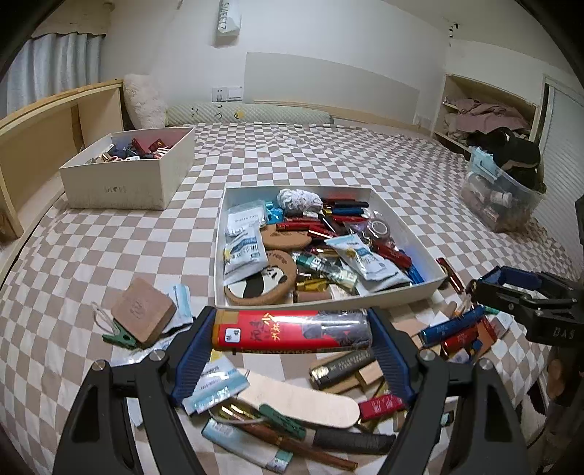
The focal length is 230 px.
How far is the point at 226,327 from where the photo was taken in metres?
0.102

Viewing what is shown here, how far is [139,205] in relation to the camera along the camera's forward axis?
1.285ft

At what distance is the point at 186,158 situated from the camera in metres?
0.505

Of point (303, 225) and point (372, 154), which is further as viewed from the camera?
point (372, 154)

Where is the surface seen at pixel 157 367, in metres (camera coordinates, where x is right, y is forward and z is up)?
(-0.047, 0.061, -0.041)

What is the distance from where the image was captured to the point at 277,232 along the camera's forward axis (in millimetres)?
349

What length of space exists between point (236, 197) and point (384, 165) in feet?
1.901

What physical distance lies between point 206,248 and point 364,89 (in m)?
1.370

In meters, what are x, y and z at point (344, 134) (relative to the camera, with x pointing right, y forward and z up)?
(0.269, 0.981, 0.575)

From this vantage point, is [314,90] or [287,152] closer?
[287,152]

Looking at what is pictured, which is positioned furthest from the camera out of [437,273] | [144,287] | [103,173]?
[103,173]

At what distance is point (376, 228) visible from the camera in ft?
1.174

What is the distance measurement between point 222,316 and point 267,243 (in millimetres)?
215

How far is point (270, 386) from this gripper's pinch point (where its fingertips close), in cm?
10.9

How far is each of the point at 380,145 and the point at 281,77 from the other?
658 millimetres

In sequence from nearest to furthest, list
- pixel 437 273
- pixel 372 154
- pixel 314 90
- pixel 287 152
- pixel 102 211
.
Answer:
pixel 437 273, pixel 102 211, pixel 287 152, pixel 372 154, pixel 314 90

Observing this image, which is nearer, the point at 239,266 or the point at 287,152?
the point at 239,266

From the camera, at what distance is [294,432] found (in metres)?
0.149

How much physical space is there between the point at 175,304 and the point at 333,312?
198 mm

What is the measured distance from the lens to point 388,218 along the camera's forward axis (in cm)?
40.9

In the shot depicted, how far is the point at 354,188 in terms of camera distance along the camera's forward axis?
0.456 metres

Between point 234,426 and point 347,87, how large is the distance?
4.936ft

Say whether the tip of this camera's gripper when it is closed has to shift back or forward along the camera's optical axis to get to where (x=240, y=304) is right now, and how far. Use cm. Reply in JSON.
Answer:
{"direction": "forward", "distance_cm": 12.0}

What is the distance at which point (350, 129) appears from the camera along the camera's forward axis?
3.456 feet

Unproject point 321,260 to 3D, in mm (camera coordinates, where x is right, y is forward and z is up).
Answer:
(40, 287, -13)

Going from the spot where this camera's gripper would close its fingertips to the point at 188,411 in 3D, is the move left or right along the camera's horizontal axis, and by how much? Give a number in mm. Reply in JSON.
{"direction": "left", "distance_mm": 89}

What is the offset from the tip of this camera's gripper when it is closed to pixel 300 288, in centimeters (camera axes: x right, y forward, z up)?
(1.3, 13.5, -1.0)
